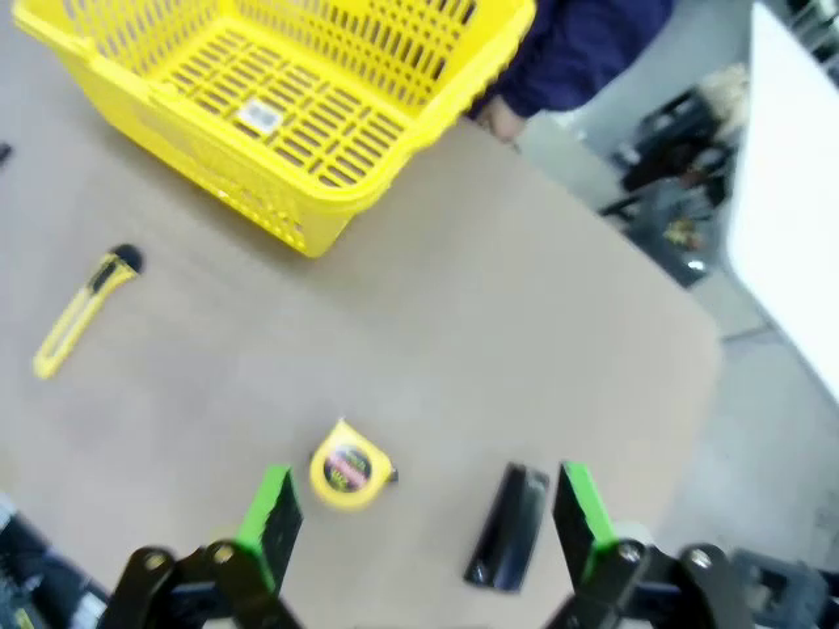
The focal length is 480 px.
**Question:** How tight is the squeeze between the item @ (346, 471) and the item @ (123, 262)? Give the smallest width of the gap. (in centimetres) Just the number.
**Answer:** 22

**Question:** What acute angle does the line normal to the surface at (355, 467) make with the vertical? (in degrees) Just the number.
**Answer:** 4

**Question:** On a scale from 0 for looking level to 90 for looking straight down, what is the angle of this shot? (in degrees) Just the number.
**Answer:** 69

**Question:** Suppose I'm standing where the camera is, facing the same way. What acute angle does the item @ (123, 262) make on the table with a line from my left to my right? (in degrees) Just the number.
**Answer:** 52

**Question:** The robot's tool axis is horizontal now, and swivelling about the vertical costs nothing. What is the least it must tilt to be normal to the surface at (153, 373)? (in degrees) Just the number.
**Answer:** 90

